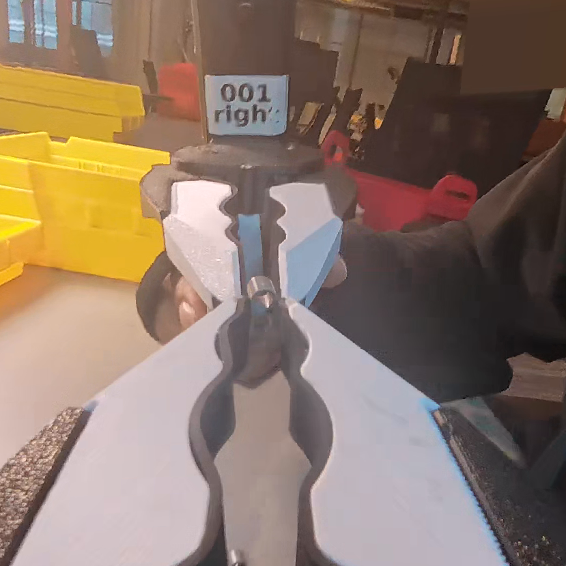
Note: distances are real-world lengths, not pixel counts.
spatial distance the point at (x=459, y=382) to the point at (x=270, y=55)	26.4 cm.
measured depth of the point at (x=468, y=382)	40.9 cm.
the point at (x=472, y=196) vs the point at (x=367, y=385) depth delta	112.3 cm.
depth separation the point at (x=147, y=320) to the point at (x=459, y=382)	16.2 cm.
